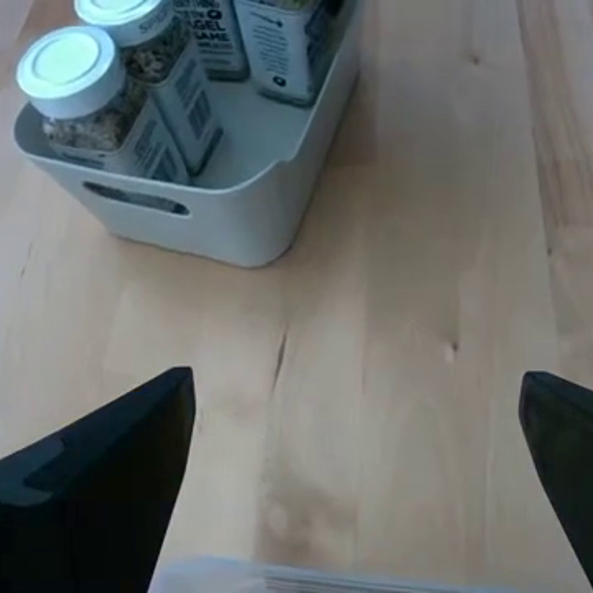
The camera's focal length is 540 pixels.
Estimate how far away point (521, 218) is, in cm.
29.6
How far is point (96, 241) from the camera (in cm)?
32.6
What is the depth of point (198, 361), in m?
0.286
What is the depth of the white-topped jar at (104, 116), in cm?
25.2
